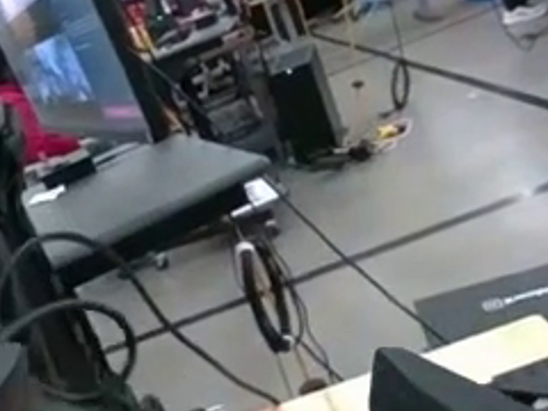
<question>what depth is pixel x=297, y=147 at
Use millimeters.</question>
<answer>4378</answer>
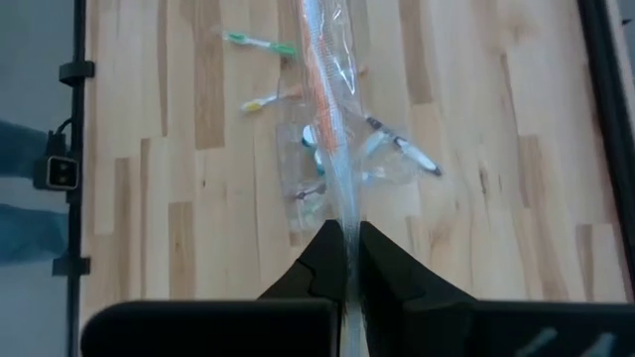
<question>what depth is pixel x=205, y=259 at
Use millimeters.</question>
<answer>447</answer>
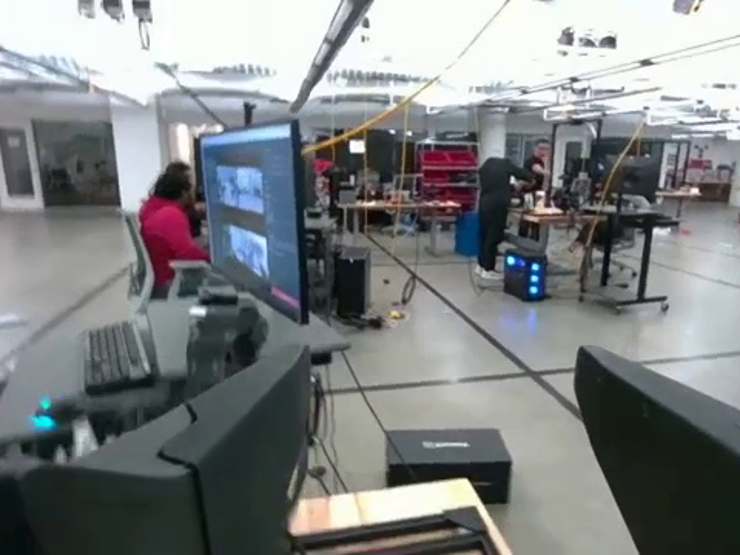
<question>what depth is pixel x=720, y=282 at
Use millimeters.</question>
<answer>5670</answer>
